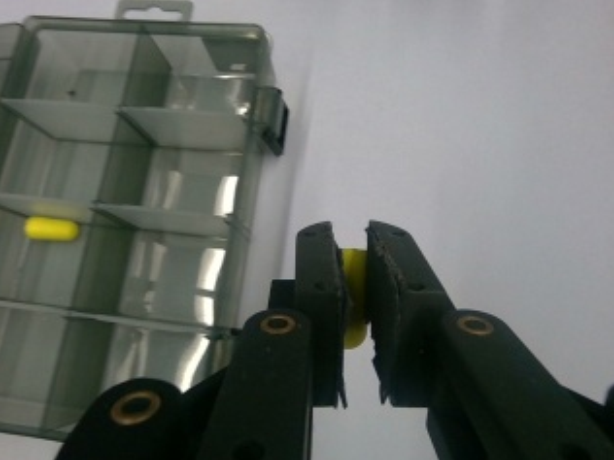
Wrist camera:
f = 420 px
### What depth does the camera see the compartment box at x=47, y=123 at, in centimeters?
It's about 22.9 cm away.

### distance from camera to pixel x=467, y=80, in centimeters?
Around 23.4 cm.

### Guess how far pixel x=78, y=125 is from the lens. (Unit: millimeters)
226 mm from the camera.

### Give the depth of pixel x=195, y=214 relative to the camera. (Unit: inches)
Its depth is about 7.3 in.

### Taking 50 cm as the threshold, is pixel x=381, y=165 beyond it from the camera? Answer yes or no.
No

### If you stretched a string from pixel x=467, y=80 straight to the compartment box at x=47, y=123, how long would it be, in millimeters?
Best guess: 232 mm.

